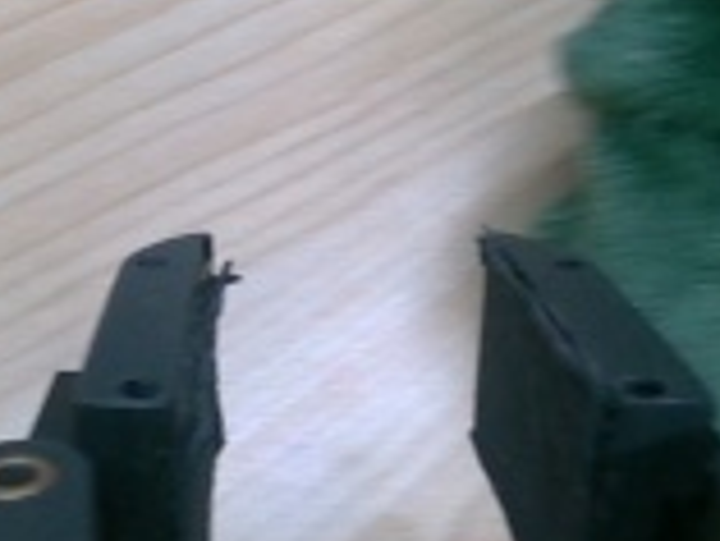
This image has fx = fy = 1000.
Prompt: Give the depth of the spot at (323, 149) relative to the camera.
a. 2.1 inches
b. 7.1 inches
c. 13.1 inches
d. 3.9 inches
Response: b.

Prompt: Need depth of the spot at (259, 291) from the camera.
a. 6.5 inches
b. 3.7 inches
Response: a.

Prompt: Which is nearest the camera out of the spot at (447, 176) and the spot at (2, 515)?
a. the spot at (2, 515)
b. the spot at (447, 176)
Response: a.

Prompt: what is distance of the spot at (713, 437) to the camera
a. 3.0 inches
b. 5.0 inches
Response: a.

